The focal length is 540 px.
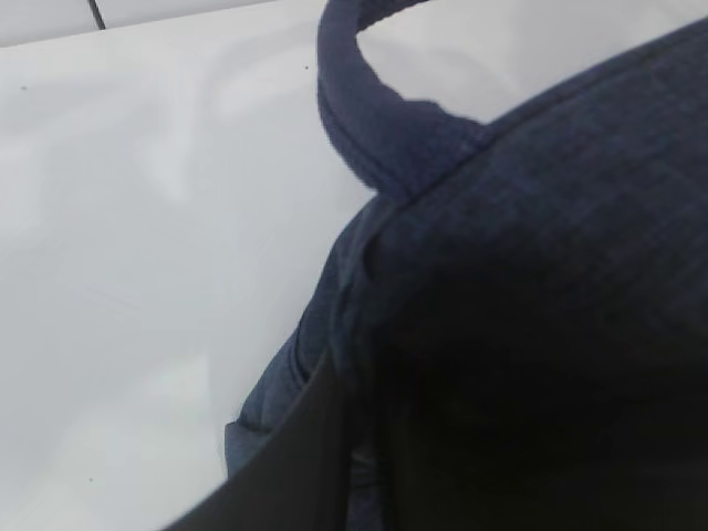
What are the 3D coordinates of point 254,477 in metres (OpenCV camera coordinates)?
(-0.013, 0.030, 0.072)

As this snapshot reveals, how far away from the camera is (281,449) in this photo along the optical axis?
0.079m

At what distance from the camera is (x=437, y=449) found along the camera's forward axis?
79mm

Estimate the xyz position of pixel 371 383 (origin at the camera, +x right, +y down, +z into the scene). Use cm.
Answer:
(0.3, 2.5, 9.8)

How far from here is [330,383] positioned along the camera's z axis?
0.099 meters

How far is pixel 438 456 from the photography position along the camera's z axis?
0.253ft

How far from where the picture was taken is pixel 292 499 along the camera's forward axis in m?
0.067

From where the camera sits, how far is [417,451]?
0.078m

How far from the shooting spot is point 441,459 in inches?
3.00

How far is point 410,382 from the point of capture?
0.327ft

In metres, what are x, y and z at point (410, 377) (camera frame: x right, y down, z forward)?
(0.011, 0.024, 0.101)

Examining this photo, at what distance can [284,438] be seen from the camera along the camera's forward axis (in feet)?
0.270
